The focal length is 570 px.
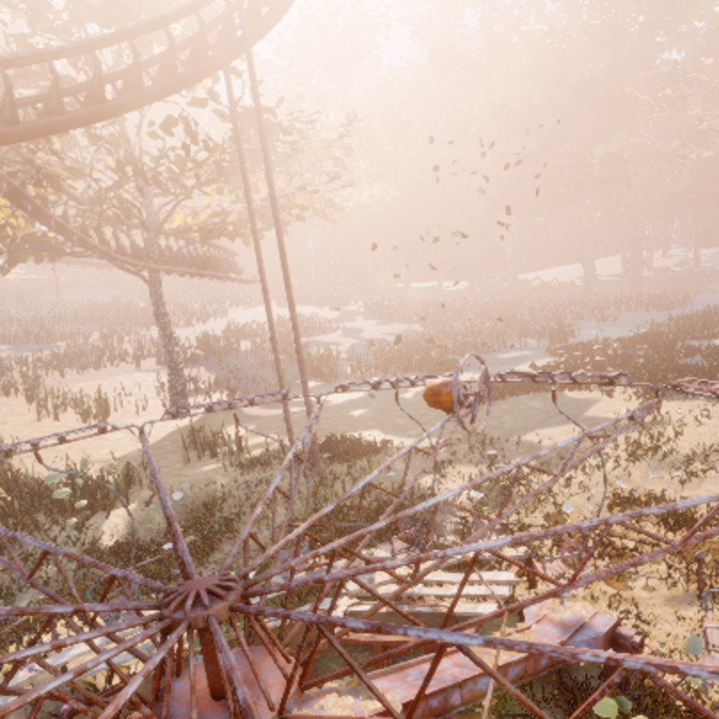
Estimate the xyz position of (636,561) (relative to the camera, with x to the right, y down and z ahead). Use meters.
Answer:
(1.97, 1.44, 3.77)

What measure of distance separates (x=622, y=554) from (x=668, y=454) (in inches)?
187

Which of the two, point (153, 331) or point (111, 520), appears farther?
point (153, 331)

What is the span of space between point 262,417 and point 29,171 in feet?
39.3

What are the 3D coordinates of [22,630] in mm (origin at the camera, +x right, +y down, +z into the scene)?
(-6376, 5249, 11545)

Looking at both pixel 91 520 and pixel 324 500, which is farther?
pixel 91 520

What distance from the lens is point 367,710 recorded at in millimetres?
4838

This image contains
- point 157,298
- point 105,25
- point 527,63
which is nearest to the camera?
point 105,25

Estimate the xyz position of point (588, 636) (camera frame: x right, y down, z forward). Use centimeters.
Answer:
(292, 353, 676)

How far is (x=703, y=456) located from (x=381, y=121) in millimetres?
49111

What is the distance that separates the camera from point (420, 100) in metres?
57.8

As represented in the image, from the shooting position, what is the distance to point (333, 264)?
2357 inches

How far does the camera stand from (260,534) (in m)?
12.9

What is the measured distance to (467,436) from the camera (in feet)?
59.6

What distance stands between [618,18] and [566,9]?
16.8 ft

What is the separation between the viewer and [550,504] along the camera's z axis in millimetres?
12373

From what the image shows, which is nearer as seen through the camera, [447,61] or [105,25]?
[105,25]

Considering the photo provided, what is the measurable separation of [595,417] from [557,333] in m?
21.2

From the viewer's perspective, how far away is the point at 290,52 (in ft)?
172

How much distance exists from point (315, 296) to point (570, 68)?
112ft

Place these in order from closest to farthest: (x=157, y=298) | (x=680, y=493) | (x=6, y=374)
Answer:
1. (x=680, y=493)
2. (x=157, y=298)
3. (x=6, y=374)

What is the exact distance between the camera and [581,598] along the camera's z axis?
8824mm

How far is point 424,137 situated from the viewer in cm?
6350
